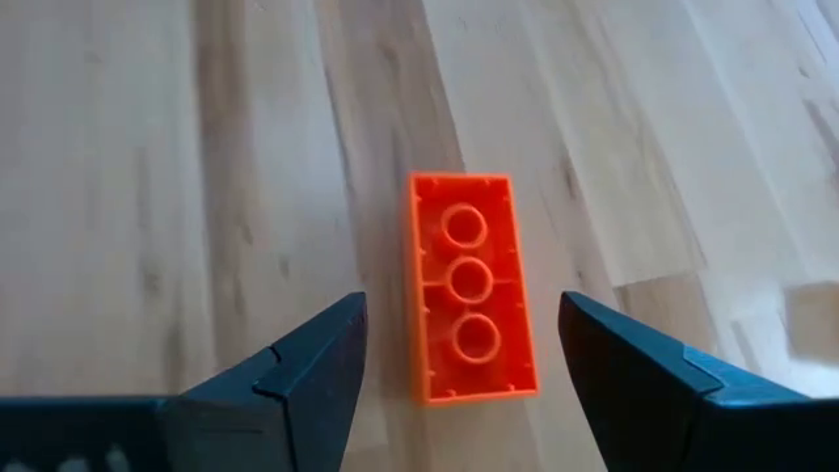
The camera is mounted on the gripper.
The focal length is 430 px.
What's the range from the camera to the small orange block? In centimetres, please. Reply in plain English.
About 12.2 cm from the camera.

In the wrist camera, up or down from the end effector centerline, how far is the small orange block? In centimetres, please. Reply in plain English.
I'd say 0.1 cm up.

